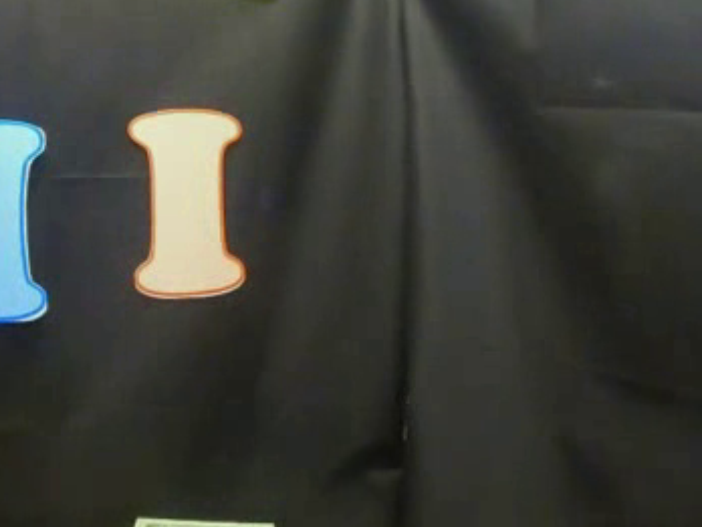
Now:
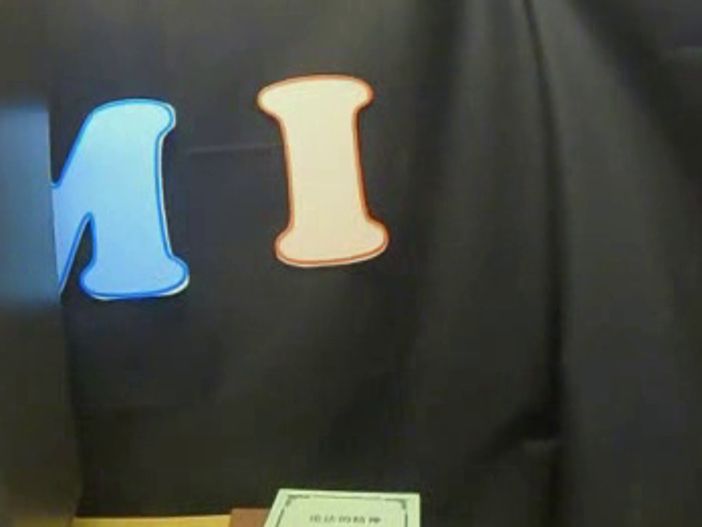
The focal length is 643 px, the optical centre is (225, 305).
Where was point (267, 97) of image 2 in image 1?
[138, 127]
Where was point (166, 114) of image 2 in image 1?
[37, 137]
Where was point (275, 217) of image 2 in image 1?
[135, 247]
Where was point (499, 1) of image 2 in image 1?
[377, 46]
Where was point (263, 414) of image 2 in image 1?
[113, 442]
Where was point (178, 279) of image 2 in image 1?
[36, 306]
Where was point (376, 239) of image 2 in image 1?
[232, 274]
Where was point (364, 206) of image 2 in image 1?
[223, 242]
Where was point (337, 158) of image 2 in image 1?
[202, 193]
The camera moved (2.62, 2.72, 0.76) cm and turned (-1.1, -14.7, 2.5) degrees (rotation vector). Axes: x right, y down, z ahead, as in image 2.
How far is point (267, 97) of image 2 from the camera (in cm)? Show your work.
Same point in image 1: (138, 127)
Lens distortion: too large to triangulate
Depth by eye ≈ 76.6 cm
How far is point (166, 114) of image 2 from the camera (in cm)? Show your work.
Same point in image 1: (37, 137)
Lens distortion: too large to triangulate
Depth by eye ≈ 76.2 cm
